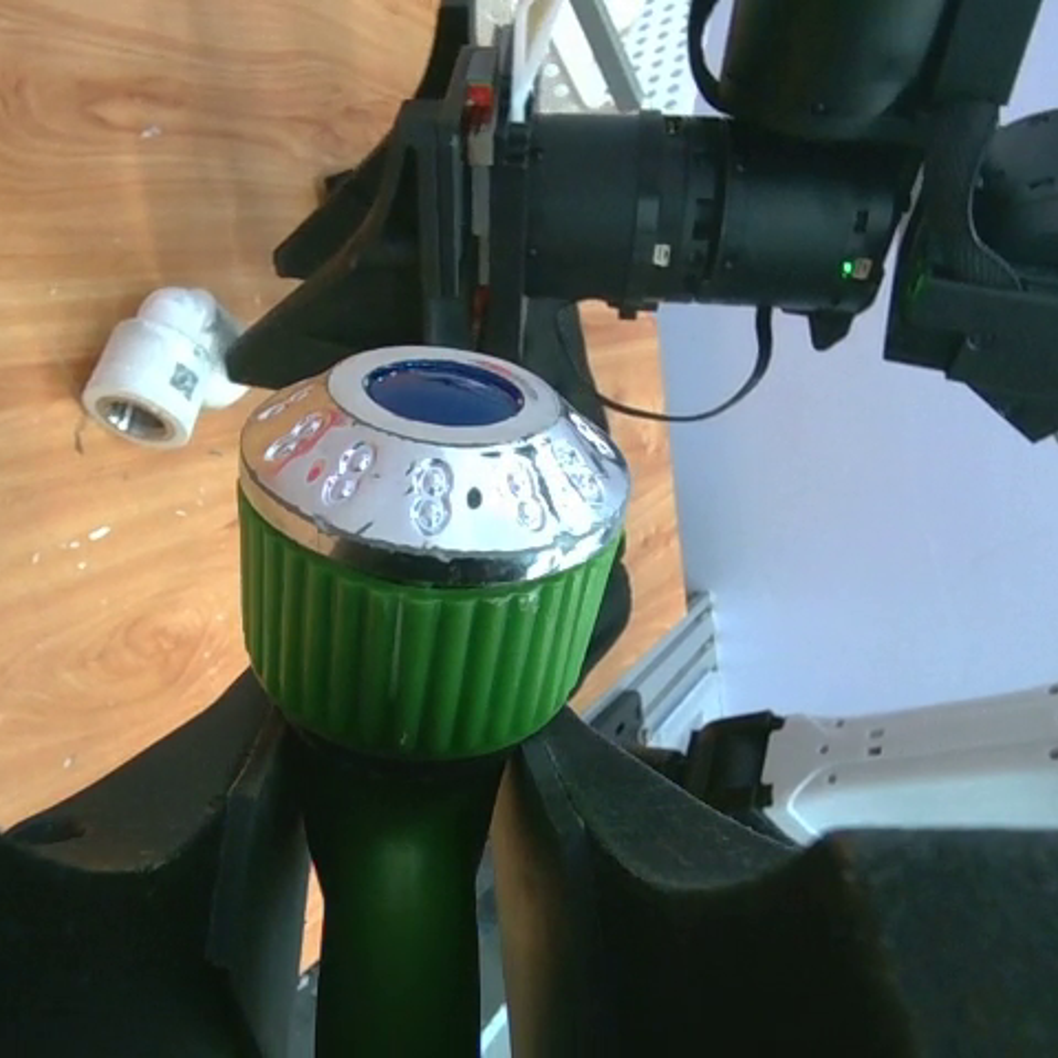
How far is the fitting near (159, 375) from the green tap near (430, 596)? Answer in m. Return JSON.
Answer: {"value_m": 0.248}
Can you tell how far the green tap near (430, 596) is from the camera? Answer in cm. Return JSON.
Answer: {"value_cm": 8.4}
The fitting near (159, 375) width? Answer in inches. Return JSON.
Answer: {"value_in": 1.5}
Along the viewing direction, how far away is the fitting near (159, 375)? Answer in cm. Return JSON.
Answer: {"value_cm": 31.1}
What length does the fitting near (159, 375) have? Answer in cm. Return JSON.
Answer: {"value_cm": 5.7}
